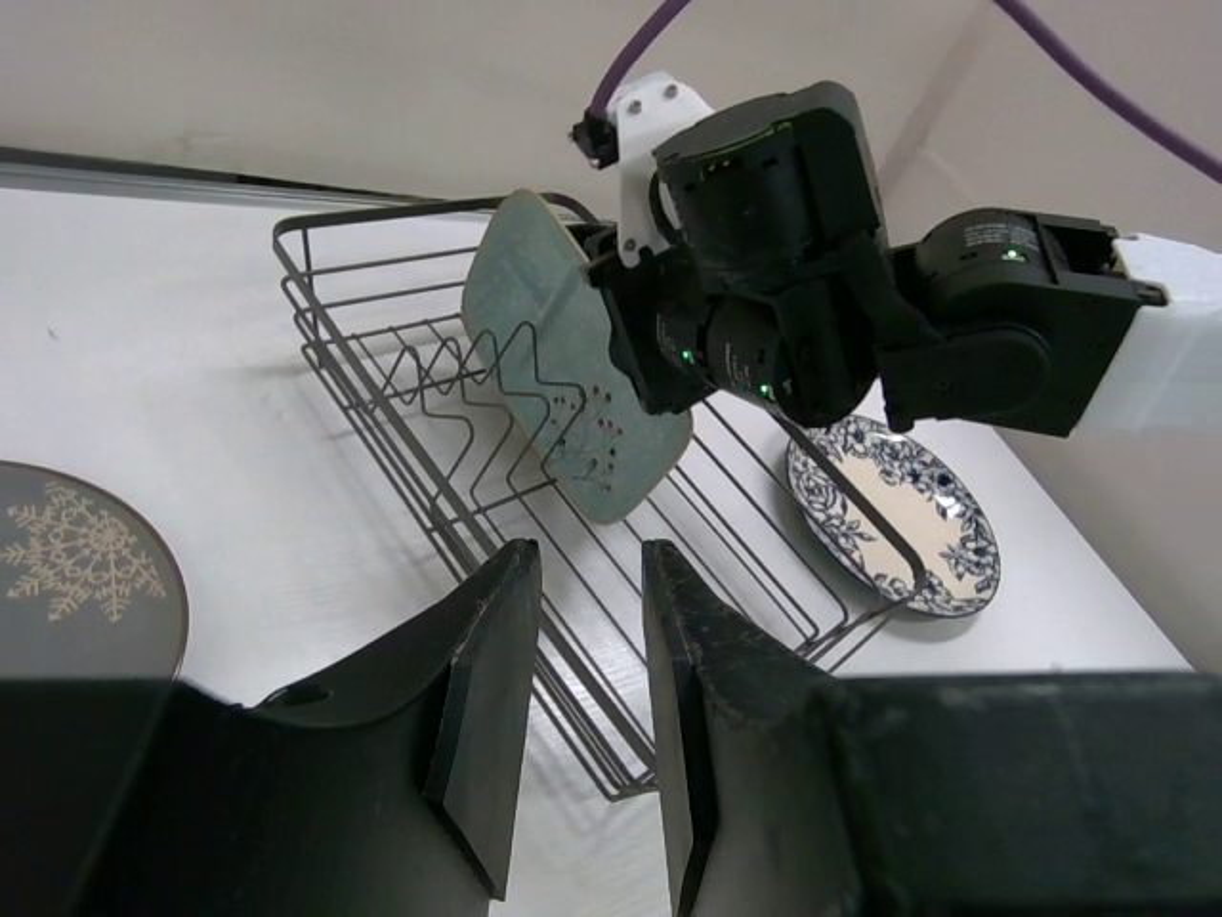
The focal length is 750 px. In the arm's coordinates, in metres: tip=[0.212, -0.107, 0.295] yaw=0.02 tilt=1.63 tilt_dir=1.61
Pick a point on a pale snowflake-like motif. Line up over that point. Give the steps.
Pale snowflake-like motif: pixel (79, 554)
Spot straight below the gripper: (386, 893)
Gap right in the image: about -0.188 m
Gap up in the image: about 0.141 m
Image right, in the arm's axes = (cos(yaw), sin(yaw)) = (cos(0.02), sin(0.02)) = (1.000, 0.020)
Image up, in the arm's axes = (-sin(yaw), cos(yaw)) = (-0.020, 1.000)
Move = gap right * image right + gap up * image up = -0.188 * (1.000, 0.020) + 0.141 * (-0.020, 1.000) = (-0.191, 0.137) m
Goal = tip + move = (0.212, -0.107) + (-0.191, 0.137) = (0.021, 0.030) m
Distance to move = sqrt((-0.191)^2 + 0.137^2) = 0.235 m
Lined up to begin with (within 0.02 m)? 0.235 >= 0.02, so no
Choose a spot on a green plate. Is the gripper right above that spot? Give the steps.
Green plate: pixel (604, 449)
Spot straight below the gripper: (386, 893)
Gap right in the image: about 0.079 m
Gap up in the image: about 0.246 m
Image right, in the arm's axes = (cos(yaw), sin(yaw)) = (cos(0.02), sin(0.02)) = (1.000, 0.020)
Image up, in the arm's axes = (-sin(yaw), cos(yaw)) = (-0.020, 1.000)
Move = gap right * image right + gap up * image up = 0.079 * (1.000, 0.020) + 0.246 * (-0.020, 1.000) = (0.074, 0.248) m
Goal = tip + move = (0.212, -0.107) + (0.074, 0.248) = (0.286, 0.141) m
Distance to move = sqrt(0.074^2 + 0.248^2) = 0.259 m
Lined up (within 0.02 m)? 0.259 >= 0.02, so no
